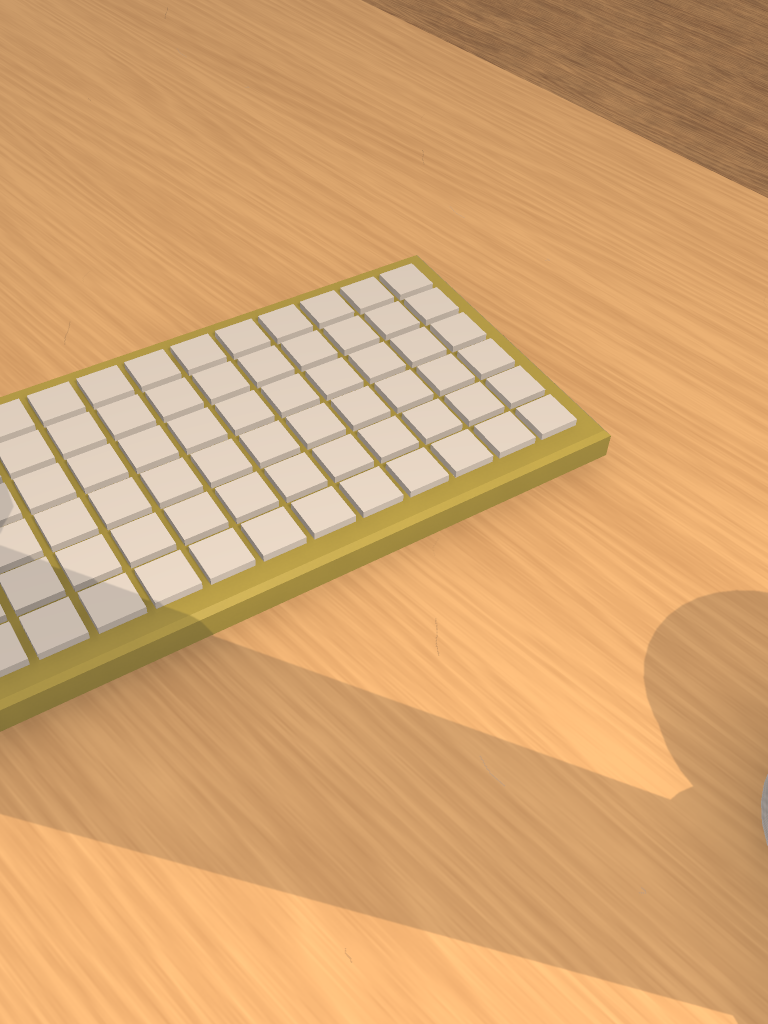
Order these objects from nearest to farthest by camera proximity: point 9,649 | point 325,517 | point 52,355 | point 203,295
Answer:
point 9,649
point 325,517
point 52,355
point 203,295

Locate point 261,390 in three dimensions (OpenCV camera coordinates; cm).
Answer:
(-4.6, -4.5, 42.6)

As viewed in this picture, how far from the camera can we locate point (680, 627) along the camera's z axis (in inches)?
14.89

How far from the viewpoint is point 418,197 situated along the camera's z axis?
0.55 metres

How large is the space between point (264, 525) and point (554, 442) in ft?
0.37

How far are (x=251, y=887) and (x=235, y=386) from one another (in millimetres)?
188

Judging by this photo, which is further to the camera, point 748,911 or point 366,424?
point 366,424

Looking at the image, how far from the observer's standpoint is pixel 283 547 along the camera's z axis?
373 millimetres

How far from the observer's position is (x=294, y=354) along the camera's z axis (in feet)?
1.44

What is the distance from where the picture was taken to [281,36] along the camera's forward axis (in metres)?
0.66

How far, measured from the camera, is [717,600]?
387mm

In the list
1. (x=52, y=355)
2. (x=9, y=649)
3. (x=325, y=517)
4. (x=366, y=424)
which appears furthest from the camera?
(x=52, y=355)

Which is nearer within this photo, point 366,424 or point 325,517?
point 325,517

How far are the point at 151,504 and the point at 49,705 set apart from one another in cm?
7.8

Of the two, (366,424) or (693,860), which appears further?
(366,424)

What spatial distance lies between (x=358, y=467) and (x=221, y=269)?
0.15 m

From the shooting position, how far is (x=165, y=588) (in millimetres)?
359

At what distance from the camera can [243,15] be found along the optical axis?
671 mm

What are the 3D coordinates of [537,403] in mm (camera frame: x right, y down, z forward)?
(57, -40, 425)

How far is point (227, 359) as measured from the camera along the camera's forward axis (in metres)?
0.44

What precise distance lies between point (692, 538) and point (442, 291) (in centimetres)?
14.9

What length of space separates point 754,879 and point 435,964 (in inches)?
3.68

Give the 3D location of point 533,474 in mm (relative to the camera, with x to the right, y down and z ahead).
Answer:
(54, -13, 410)
